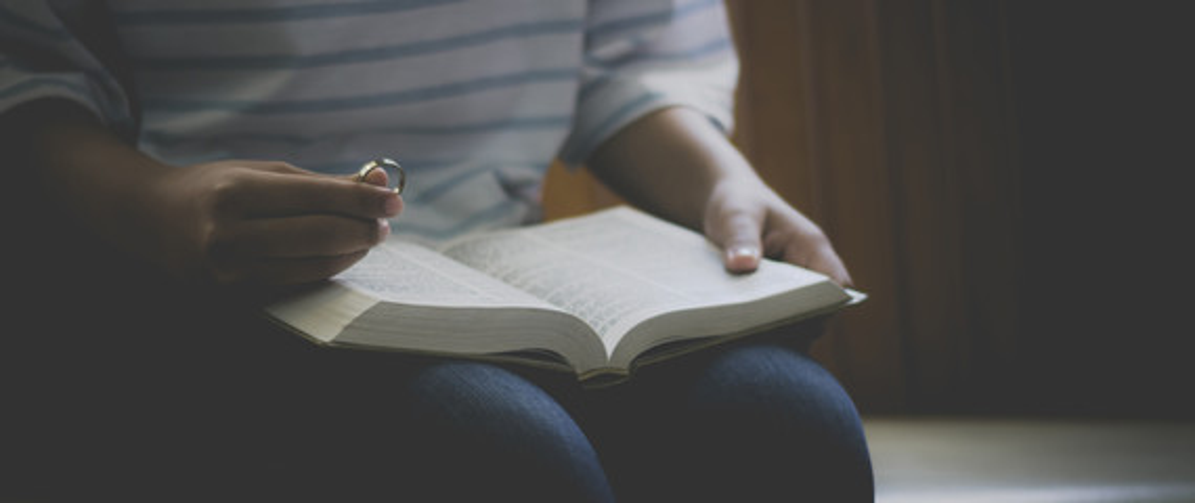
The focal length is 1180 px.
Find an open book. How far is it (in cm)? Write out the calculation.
Pixel: (556, 296)
Edge pixels: (267, 309), (858, 296)
Apparent size = √((858 - 267)² + (309 - 296)²) = 591 px
Physical size ≈ 28.0 cm
Depth = focal length · physical size / apparent size = 1180 · 28.0 / 591 = 55.9 cm
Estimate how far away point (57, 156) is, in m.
0.572
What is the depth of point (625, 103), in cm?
78.0
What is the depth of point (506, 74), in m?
0.735
